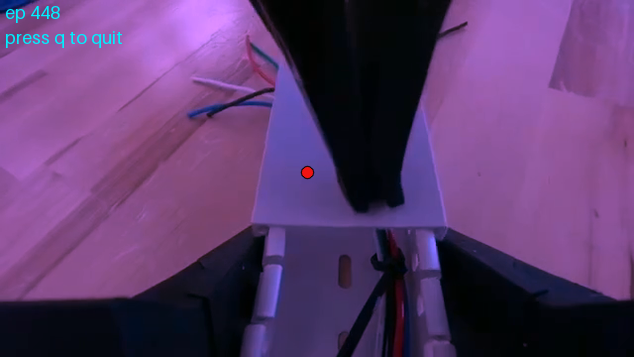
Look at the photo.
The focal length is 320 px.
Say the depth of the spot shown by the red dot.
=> 3.8 inches
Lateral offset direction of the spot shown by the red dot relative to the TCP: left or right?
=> Left
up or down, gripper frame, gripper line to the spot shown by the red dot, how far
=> Up: 1.0 inches
